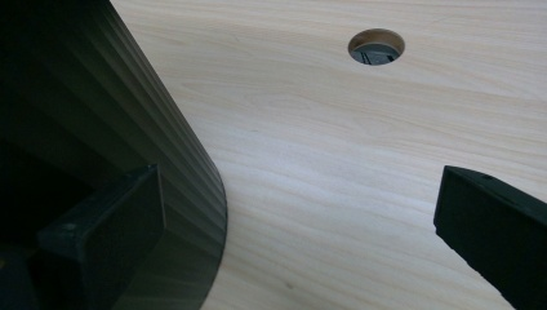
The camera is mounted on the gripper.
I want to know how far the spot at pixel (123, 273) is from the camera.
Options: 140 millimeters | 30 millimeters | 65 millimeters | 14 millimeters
65 millimeters

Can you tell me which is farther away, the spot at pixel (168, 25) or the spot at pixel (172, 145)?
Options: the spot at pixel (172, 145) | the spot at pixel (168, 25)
the spot at pixel (168, 25)

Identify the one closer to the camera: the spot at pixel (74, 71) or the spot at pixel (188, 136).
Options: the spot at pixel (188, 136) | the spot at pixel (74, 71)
the spot at pixel (74, 71)

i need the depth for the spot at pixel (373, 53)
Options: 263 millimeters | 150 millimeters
263 millimeters

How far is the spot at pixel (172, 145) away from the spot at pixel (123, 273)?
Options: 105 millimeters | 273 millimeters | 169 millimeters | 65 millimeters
65 millimeters

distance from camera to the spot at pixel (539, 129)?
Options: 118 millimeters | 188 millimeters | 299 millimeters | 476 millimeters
188 millimeters

